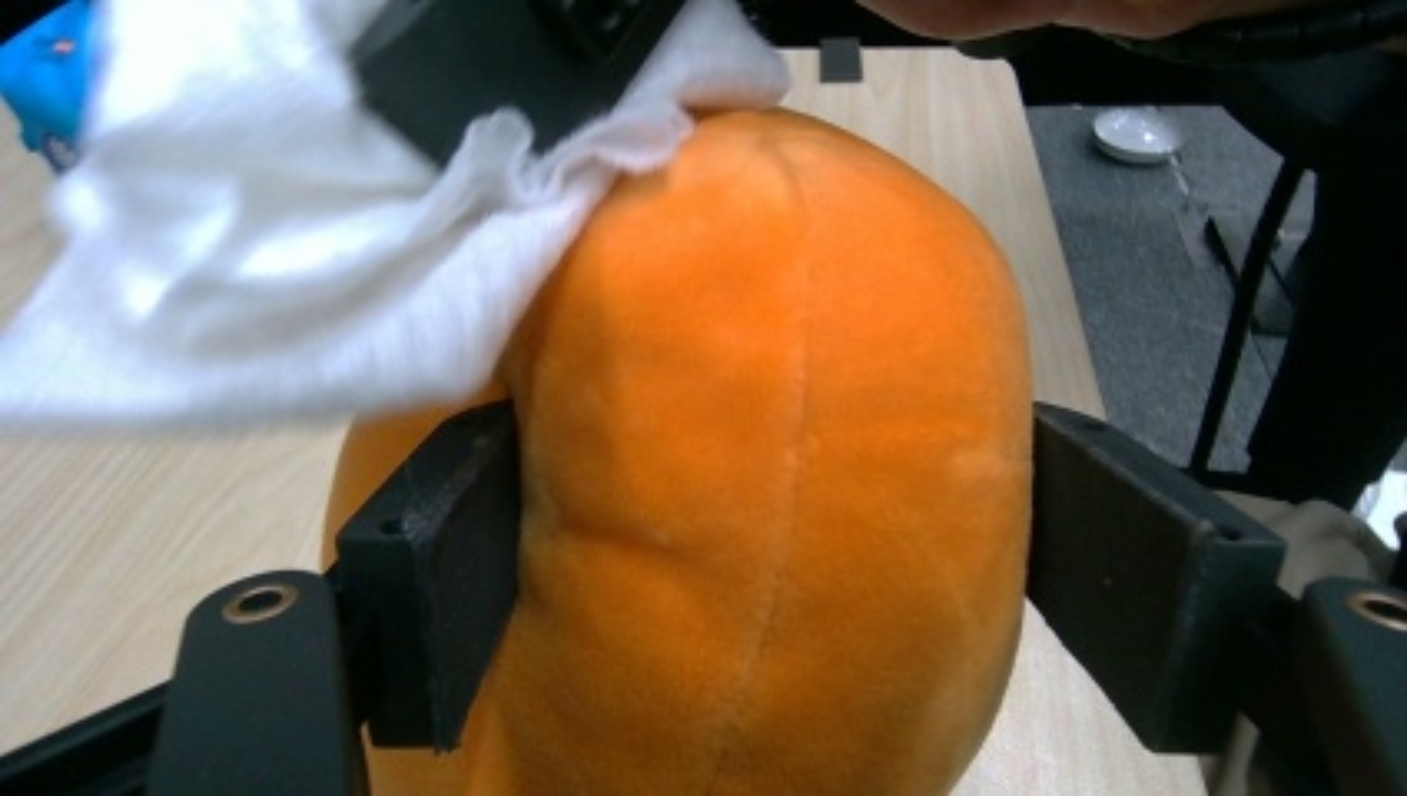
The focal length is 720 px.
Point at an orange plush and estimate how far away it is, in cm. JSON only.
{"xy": [764, 373], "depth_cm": 7.0}
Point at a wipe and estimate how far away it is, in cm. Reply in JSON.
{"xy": [389, 270], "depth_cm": 7.1}
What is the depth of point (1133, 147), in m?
1.36
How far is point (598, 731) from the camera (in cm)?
7.4
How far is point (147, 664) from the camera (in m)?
0.18
